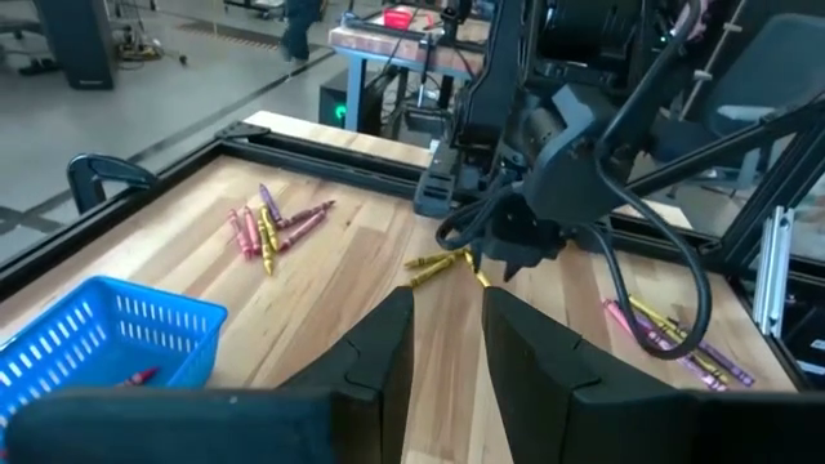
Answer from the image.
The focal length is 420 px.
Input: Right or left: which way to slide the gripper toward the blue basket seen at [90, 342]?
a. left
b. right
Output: a.
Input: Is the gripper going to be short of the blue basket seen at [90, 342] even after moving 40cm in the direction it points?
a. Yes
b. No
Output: b.
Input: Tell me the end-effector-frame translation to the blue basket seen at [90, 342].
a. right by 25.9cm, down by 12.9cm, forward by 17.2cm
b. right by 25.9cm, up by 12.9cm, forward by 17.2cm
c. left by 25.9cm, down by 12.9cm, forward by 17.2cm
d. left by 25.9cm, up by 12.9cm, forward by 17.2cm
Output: c.
